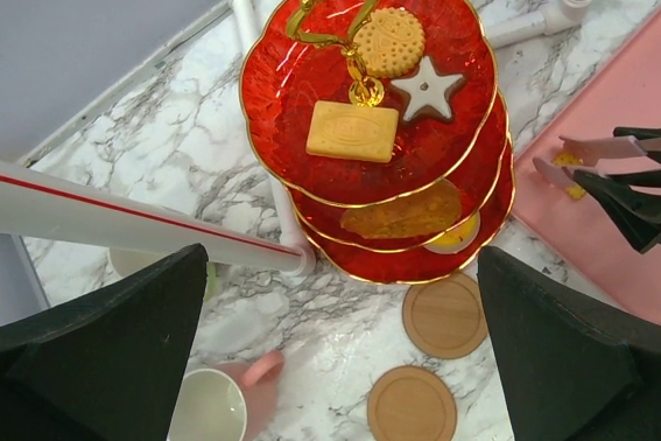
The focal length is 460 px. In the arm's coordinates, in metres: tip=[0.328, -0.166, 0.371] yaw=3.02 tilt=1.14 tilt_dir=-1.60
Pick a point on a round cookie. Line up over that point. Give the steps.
Round cookie: pixel (389, 42)
Going straight down, the gripper lands at: (419, 298)
Offset right in the picture ≈ 0.003 m
Offset up in the picture ≈ 0.152 m
Picture right, in the arm's axes = (cos(yaw), sin(yaw)) = (cos(3.02), sin(3.02)) = (-0.993, 0.121)
Picture up, in the arm's axes = (-sin(yaw), cos(yaw)) = (-0.121, -0.993)
Move = offset right × picture right + offset up × picture up = 0.003 × (-0.993, 0.121) + 0.152 × (-0.121, -0.993) = (-0.021, -0.151) m
New position = tip + move = (0.328, -0.166) + (-0.021, -0.151) = (0.307, -0.317) m
Distance to move = √((-0.021)² + (-0.151)²) = 0.152 m
Already lined up (within 0.02 m)? 0.152 ≥ 0.02, so no
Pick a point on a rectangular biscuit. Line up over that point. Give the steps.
Rectangular biscuit: pixel (349, 132)
Going straight down, the gripper lands at: (419, 298)
Offset right in the picture ≈ -0.025 m
Offset up in the picture ≈ 0.094 m
Picture right, in the arm's axes = (cos(yaw), sin(yaw)) = (cos(3.02), sin(3.02)) = (-0.993, 0.121)
Picture up, in the arm's axes = (-sin(yaw), cos(yaw)) = (-0.121, -0.993)
Move = offset right × picture right + offset up × picture up = -0.025 × (-0.993, 0.121) + 0.094 × (-0.121, -0.993) = (0.013, -0.096) m
New position = tip + move = (0.328, -0.166) + (0.013, -0.096) = (0.341, -0.262) m
Distance to move = √(0.013² + (-0.096)²) = 0.097 m
Already lined up (within 0.02 m)? 0.097 ≥ 0.02, so no
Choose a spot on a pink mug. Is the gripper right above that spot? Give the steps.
Pink mug: pixel (226, 400)
Going straight down, the gripper lands at: (419, 298)
Offset right in the picture ≈ -0.215 m
Offset up in the picture ≈ -0.110 m
Picture right, in the arm's axes = (cos(yaw), sin(yaw)) = (cos(3.02), sin(3.02)) = (-0.993, 0.121)
Picture up, in the arm's axes = (-sin(yaw), cos(yaw)) = (-0.121, -0.993)
Move = offset right × picture right + offset up × picture up = -0.215 × (-0.993, 0.121) + (-0.110) × (-0.121, -0.993) = (0.227, 0.083) m
New position = tip + move = (0.328, -0.166) + (0.227, 0.083) = (0.555, -0.083) m
Distance to move = √(0.227² + 0.083²) = 0.242 m
Lined up (within 0.02 m)? 0.242 ≥ 0.02, so no
